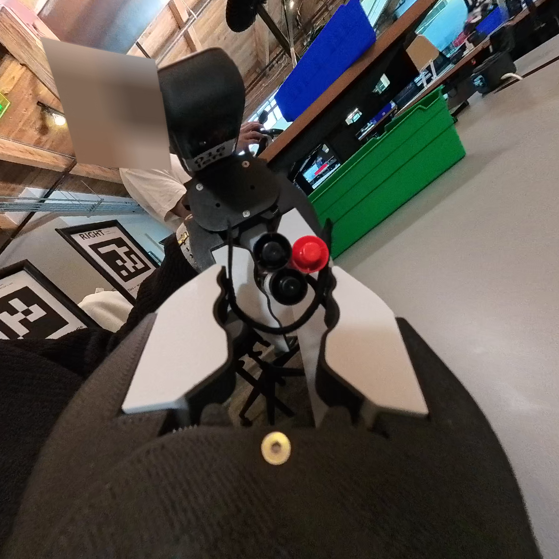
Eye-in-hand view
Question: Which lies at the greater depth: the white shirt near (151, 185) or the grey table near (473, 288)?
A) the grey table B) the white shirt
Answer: B)

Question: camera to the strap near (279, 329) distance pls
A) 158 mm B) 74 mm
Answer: A)

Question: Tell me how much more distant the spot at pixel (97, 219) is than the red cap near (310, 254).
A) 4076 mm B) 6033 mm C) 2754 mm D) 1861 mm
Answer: A)

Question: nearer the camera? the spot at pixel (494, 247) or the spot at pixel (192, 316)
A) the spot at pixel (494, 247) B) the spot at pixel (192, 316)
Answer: B)

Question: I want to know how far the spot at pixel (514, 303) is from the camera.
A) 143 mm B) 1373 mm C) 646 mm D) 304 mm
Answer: A)

